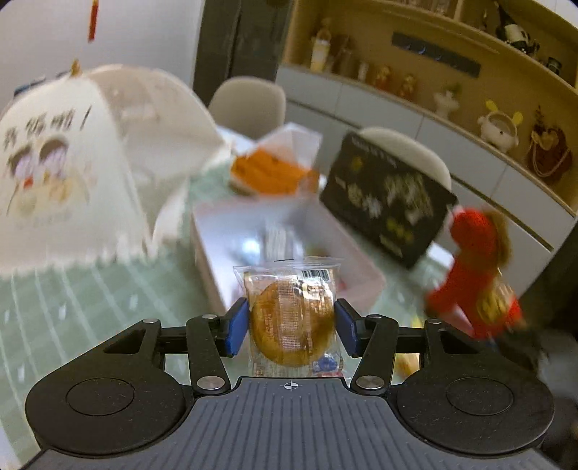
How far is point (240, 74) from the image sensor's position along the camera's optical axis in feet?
4.833

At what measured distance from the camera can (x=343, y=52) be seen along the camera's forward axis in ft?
3.952

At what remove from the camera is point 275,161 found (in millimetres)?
485

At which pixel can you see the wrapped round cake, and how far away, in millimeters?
(291, 321), 133 millimeters

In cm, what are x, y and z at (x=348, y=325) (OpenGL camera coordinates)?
(2.5, -3.8, -11.1)

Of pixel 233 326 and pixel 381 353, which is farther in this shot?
pixel 233 326

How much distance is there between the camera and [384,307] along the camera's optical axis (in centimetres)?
36.8

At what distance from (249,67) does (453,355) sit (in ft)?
5.780

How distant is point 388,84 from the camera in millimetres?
1170

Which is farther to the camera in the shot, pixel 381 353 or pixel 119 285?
pixel 119 285

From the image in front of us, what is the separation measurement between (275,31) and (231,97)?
605 millimetres

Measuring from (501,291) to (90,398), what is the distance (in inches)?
17.10

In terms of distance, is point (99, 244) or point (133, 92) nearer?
point (99, 244)

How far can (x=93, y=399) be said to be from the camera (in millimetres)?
44

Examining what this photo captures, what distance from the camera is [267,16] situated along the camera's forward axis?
3.876ft

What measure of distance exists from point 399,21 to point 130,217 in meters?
1.523

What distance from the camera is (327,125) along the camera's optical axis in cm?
127.2

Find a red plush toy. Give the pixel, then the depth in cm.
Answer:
(477, 289), 31.2 cm

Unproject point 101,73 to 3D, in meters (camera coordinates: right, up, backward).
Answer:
(-0.400, 0.350, -0.386)

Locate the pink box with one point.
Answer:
[224,274]
